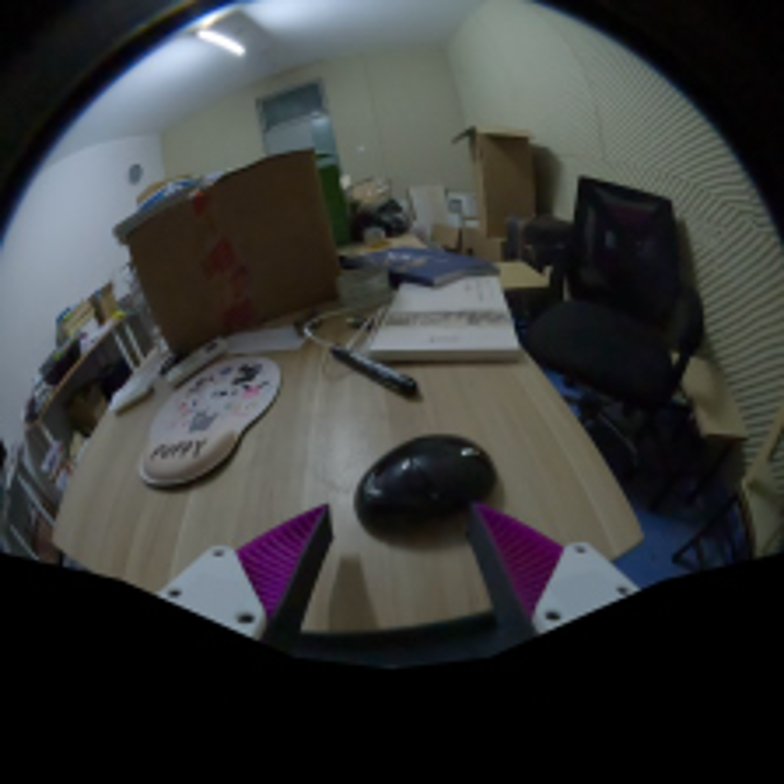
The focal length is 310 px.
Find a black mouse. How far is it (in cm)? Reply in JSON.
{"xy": [428, 477], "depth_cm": 18.8}
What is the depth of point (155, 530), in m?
0.21
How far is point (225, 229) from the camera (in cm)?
43.7
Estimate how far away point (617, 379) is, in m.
0.65
